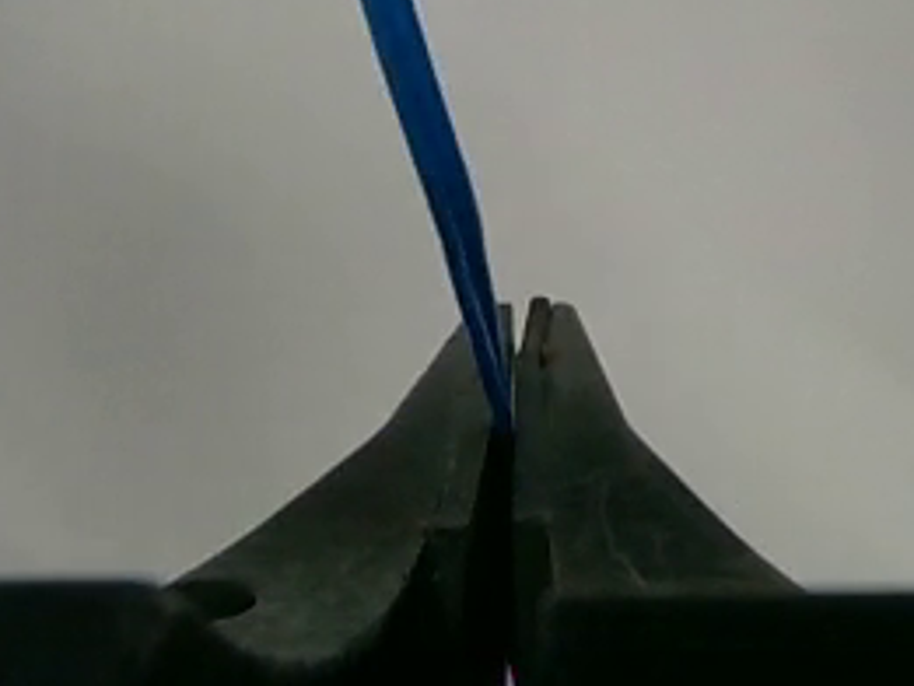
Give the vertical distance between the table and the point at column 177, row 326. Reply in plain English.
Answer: The point at column 177, row 326 is 0.000 metres above the table.
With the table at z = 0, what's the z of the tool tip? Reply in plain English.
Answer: The fingertips are 0.146 metres off the table.
